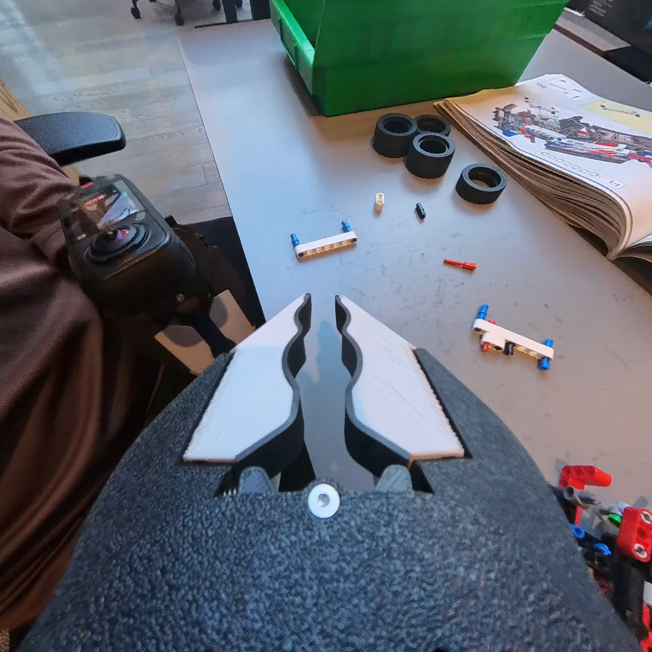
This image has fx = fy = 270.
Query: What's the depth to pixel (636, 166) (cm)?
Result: 24.1 centimetres.
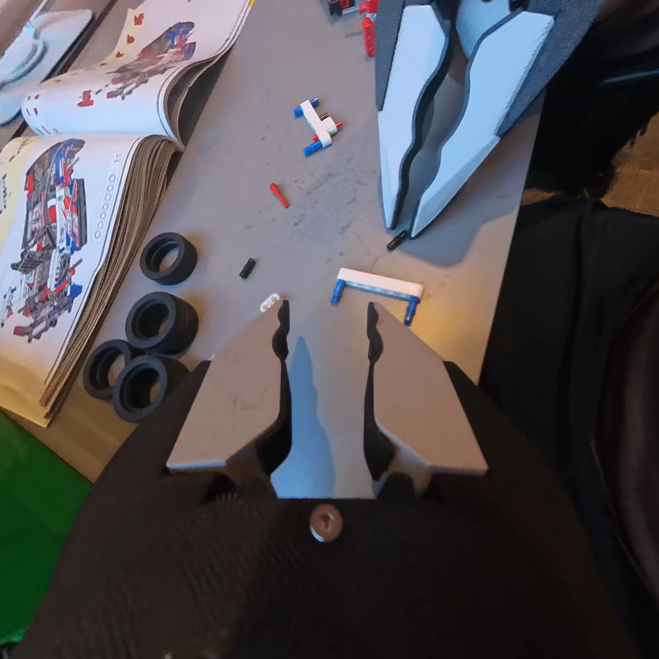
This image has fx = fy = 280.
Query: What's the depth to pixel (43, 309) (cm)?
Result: 23.0 centimetres.
